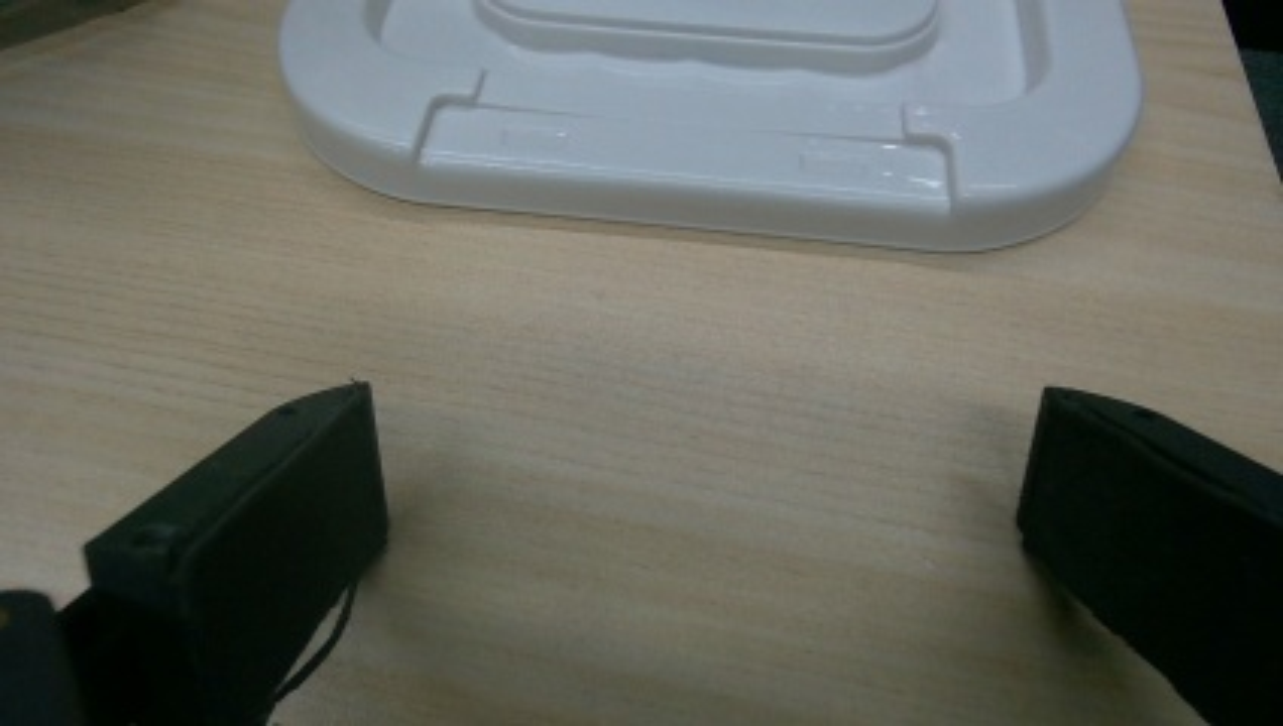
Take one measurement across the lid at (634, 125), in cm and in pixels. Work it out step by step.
Physical span ≈ 15.3 cm
Opposite edges: (304, 125), (1133, 125)
Apparent span = 1133 − 304 = 829 px
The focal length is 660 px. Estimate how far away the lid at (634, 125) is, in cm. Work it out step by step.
Distance = focal length × physical span / apparent span = 660 × 15.3 / 829 = 12.2 cm
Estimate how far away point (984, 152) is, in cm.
11.5
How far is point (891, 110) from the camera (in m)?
0.124
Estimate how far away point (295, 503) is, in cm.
6.5
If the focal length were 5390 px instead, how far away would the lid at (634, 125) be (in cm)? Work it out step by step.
Distance = focal length × physical span / apparent span = 5390 × 15.3 / 829 = 99.5 cm
